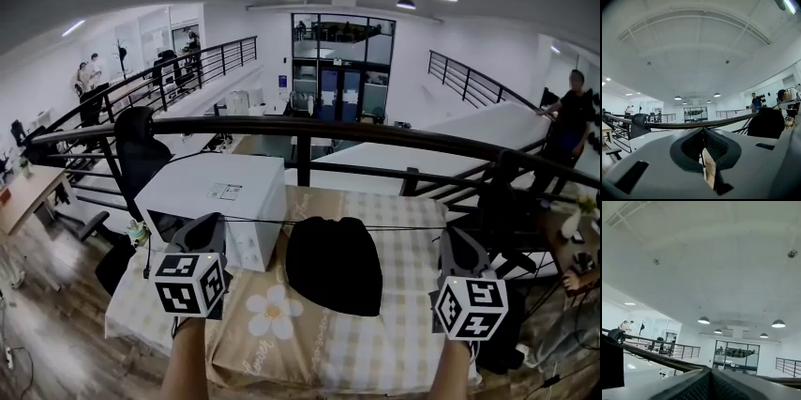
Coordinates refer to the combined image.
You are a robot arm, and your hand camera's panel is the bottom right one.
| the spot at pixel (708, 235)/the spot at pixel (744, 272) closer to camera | The spot at pixel (708, 235). |
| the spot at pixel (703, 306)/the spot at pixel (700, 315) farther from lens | The spot at pixel (700, 315). |
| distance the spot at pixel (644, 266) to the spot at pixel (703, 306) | 3.17 meters. |
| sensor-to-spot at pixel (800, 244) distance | 1.78 meters. |
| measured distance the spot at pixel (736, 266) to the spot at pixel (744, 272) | 0.33 meters. |
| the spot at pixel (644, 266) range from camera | 3.14 meters. |
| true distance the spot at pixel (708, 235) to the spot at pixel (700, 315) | 4.58 meters. |
